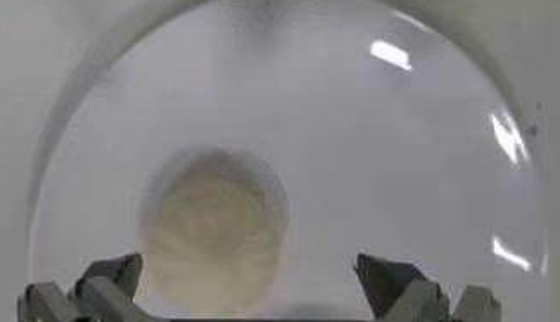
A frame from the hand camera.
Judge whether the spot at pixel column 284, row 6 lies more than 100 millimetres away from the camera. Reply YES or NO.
YES.

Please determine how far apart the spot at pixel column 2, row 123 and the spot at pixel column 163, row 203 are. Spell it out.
One hundred three millimetres.

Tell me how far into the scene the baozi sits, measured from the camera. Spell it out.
Three hundred thirty-seven millimetres.

